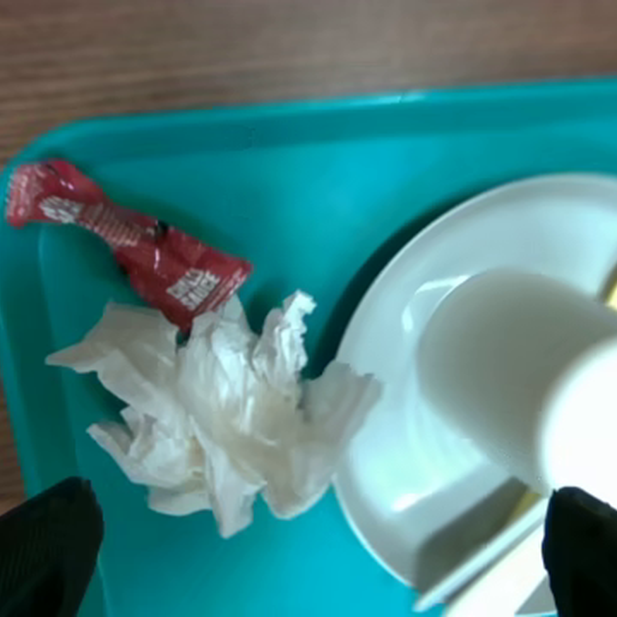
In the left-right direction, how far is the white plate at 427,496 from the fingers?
Right: 0.04m
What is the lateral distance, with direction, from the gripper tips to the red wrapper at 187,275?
Left: 0.05m
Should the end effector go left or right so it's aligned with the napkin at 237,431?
Left
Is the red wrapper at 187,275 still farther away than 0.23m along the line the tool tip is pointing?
No
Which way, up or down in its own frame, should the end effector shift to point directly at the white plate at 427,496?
Down
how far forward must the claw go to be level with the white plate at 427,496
Approx. 0.11m
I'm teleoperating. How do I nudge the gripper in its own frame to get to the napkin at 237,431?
Left: 0.03m, down: 0.05m, forward: 0.08m
